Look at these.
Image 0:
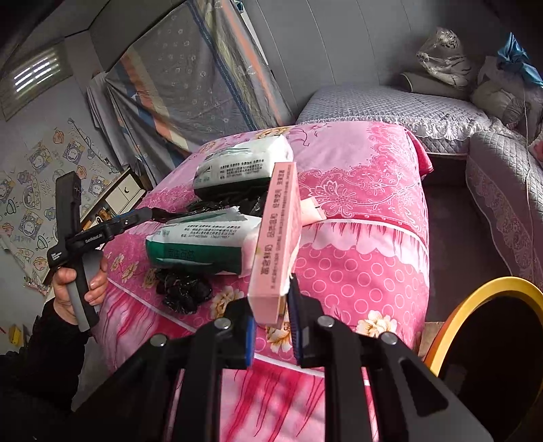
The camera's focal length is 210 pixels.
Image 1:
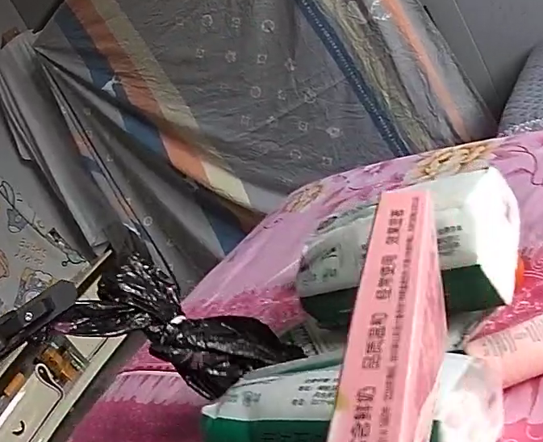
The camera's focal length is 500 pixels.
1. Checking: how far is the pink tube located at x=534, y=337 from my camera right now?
0.258 m
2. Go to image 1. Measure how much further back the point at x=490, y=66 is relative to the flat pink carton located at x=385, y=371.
1.692 m
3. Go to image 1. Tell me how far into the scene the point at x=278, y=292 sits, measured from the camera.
0.564 m
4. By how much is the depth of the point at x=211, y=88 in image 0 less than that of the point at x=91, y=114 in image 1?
0.973 m
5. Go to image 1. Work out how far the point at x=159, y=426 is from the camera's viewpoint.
0.463 m
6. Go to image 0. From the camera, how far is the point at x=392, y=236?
0.223 m
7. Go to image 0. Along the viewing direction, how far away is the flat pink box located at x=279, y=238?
0.100 m
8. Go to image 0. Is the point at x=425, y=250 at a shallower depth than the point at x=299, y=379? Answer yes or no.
No
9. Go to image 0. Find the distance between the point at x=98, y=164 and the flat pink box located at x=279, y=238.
2.828 m
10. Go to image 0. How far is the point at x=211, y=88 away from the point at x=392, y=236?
1.596 m
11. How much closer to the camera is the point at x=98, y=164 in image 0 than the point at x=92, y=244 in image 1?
0.919 m
